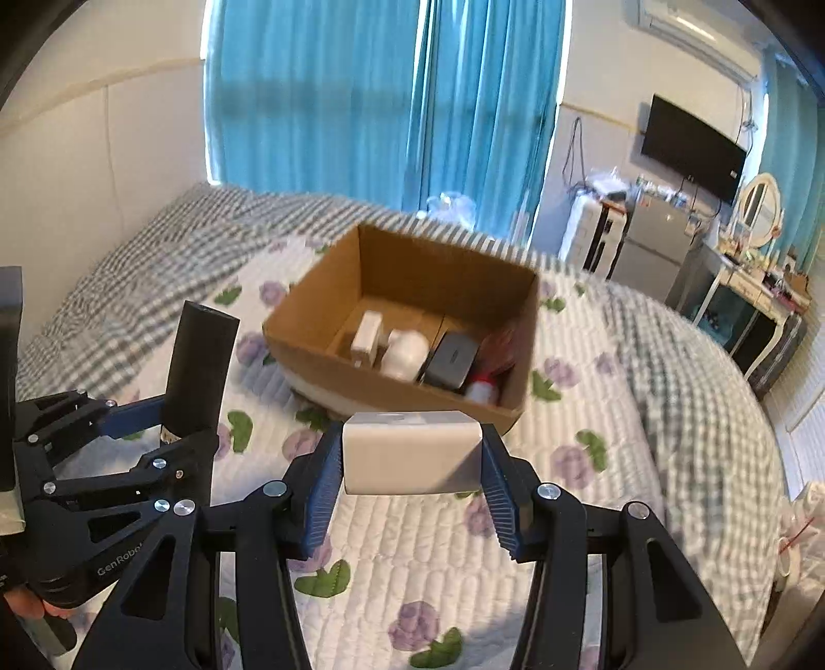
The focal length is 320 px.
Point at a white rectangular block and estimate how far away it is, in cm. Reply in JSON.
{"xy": [410, 452], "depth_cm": 10.3}
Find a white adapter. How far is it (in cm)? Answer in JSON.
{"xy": [368, 338], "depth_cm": 32.5}
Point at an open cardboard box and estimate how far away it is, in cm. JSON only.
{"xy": [329, 310], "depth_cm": 34.3}
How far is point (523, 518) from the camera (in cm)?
6.6
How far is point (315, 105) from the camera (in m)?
1.03
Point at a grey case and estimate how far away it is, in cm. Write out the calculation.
Location: (450, 357)
Edges: (432, 353), (469, 370)
Size in pixels = √((469 - 432)² + (370 - 353)²) = 41 px
Physical size ≈ 4.1 cm
Distance from the camera = focal length · physical size / size in pixels = 320 · 4.1 / 41 = 32.0 cm
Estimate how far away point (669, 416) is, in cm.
25.9
